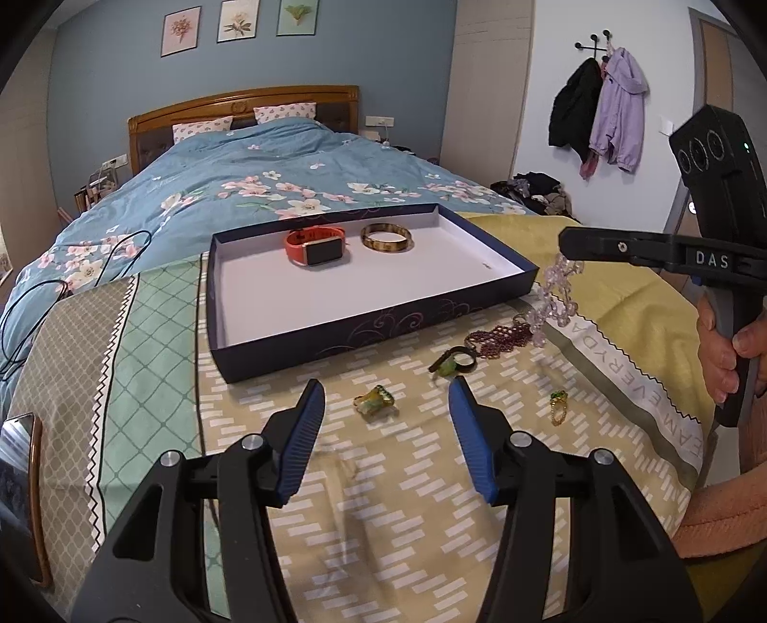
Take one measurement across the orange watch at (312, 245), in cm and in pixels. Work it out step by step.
Real size ≈ 6.2 cm
Edge pixels: (285, 251), (345, 239)
Size in the image = √((345 - 285)² + (251 - 239)²) = 61 px
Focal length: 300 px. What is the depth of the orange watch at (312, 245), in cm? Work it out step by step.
Distance = focal length × real size / size in the image = 300 × 6.2 / 61 = 30.5 cm
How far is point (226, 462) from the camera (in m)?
0.063
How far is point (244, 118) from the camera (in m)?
1.573
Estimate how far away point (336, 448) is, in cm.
14.8
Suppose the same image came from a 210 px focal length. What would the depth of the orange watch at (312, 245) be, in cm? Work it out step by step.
Distance = focal length × real size / size in the image = 210 × 6.2 / 61 = 21.3 cm
